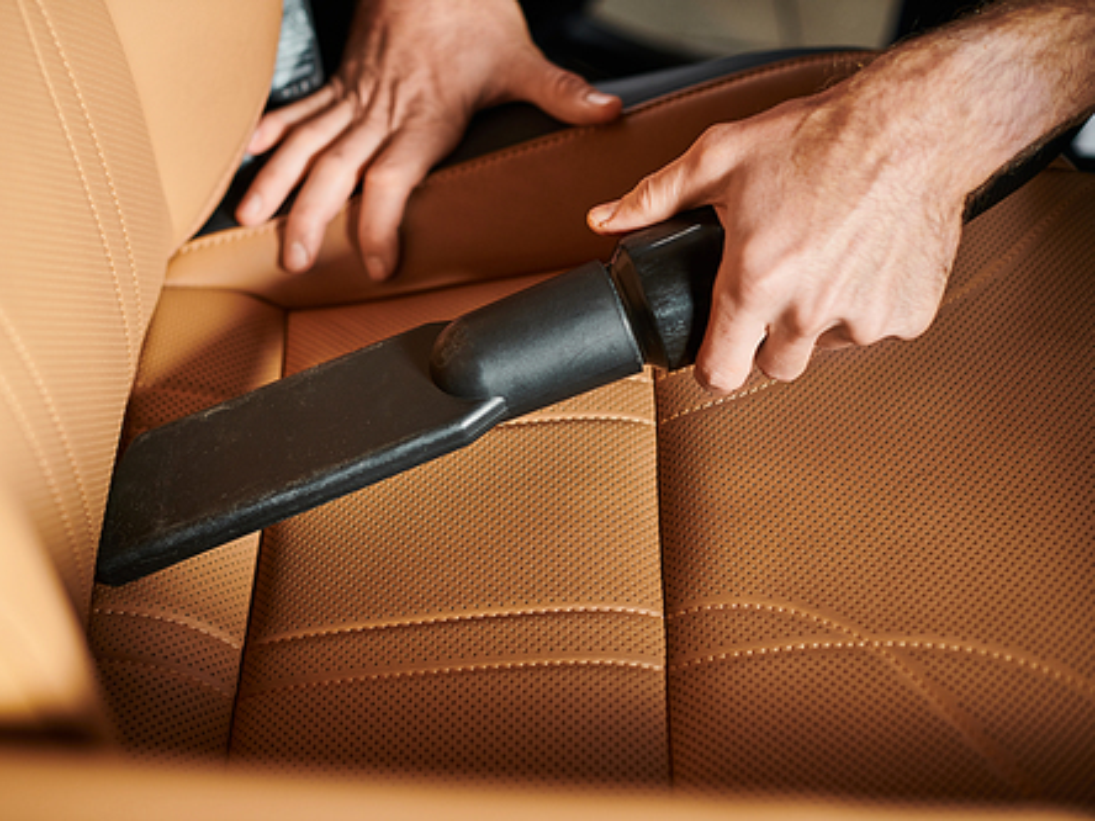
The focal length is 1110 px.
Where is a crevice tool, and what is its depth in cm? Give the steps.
Pixel: (422, 390)
Edge pixels: (104, 531), (1066, 139)
Size in the image = √((1066 - 104)² + (531 - 139)²) = 1039 px
Real size ≈ 37.0 cm
Depth = focal length × real size / size in the image = 1110 × 37.0 / 1039 = 39.5 cm
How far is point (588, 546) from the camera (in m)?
0.42
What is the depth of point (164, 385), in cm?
47.3
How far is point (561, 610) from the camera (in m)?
0.41
